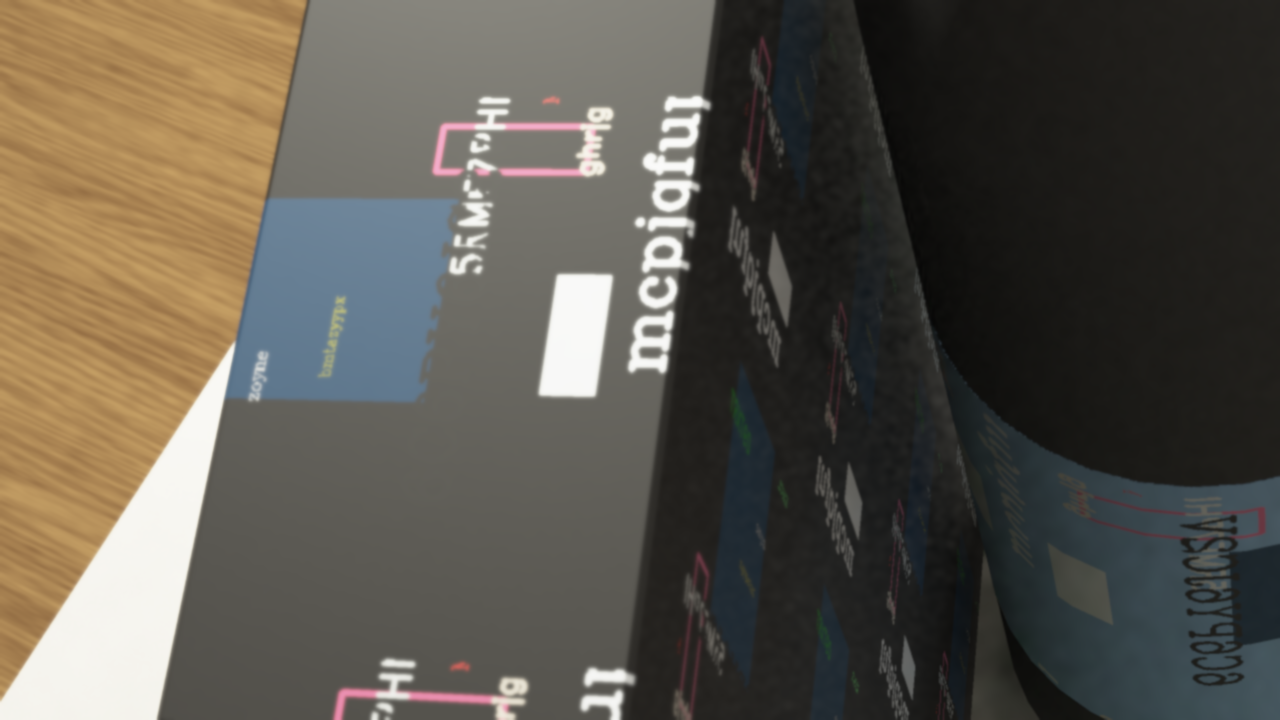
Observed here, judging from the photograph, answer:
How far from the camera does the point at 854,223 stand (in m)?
0.423

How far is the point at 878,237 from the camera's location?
446mm

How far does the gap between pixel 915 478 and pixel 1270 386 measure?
0.106 m

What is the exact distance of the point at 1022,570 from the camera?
0.492m

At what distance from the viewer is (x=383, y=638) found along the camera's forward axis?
11.78 inches

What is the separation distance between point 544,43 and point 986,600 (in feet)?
0.931

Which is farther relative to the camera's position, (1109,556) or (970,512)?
(970,512)

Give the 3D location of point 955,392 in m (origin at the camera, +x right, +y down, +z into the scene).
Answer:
(0.050, 0.005, 0.452)

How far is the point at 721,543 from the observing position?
0.333 meters

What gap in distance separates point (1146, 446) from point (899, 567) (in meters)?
0.072

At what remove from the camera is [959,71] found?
0.359 meters

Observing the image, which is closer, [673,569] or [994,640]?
[673,569]

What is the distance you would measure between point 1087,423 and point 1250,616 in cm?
7.2

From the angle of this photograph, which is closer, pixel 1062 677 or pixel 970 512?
pixel 1062 677

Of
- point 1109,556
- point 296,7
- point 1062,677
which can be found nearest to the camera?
point 1109,556

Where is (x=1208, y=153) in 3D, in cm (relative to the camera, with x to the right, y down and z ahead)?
(7.0, -2.5, 34.8)

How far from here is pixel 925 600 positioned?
506 millimetres

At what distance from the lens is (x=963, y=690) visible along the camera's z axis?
56.3 centimetres

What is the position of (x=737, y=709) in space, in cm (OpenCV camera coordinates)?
(1.2, 4.3, 34.4)

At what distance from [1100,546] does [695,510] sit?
0.492 ft

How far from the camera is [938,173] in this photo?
37.5cm

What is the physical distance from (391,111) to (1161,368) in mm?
121

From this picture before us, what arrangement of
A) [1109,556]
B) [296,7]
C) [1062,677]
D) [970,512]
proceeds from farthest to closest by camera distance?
[296,7] > [970,512] > [1062,677] > [1109,556]
